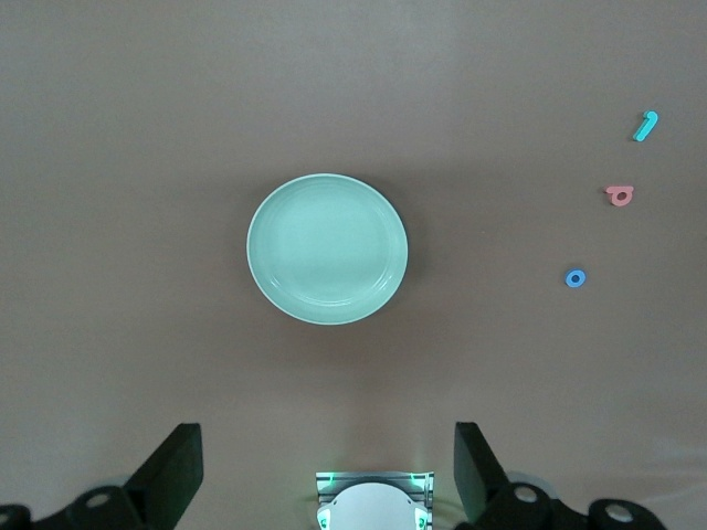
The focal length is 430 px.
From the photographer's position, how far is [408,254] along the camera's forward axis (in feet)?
1.819

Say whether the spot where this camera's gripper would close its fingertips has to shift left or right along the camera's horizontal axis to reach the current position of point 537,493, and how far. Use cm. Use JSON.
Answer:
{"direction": "right", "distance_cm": 5.5}

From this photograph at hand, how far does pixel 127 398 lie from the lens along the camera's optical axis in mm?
649

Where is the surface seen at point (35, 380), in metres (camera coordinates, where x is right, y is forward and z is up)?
(-0.483, 0.638, -0.166)

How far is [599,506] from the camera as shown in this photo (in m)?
0.099

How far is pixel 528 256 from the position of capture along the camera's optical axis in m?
0.554

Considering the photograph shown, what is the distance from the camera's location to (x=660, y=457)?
2.241ft

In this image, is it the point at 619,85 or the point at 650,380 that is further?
the point at 650,380

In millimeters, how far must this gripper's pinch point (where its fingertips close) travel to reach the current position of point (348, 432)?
541

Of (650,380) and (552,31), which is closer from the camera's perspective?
(552,31)

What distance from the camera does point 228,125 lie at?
49.5 cm

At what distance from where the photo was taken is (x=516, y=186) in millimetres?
519

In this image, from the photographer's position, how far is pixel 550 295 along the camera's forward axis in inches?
22.62

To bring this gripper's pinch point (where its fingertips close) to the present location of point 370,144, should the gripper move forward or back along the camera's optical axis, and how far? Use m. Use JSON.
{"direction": "forward", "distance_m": 0.338}

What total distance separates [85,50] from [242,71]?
0.567 ft

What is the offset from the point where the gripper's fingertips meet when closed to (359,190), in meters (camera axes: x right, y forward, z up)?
(0.013, 0.347, 0.157)

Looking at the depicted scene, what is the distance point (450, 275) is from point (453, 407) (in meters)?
0.220

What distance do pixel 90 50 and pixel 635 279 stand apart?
71.9cm

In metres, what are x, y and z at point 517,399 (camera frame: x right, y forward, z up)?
(0.242, 0.642, -0.195)

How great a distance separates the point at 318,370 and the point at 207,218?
265mm

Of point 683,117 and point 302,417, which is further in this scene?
point 302,417

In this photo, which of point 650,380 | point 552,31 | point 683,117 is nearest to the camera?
point 552,31

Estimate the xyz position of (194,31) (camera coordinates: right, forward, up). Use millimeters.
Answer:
(-175, 459, 258)

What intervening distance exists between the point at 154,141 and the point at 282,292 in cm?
23.7

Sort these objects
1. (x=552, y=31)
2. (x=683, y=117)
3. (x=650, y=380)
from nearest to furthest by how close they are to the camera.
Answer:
(x=552, y=31) < (x=683, y=117) < (x=650, y=380)

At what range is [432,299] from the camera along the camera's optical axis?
579 millimetres

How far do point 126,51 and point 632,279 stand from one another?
2.223ft
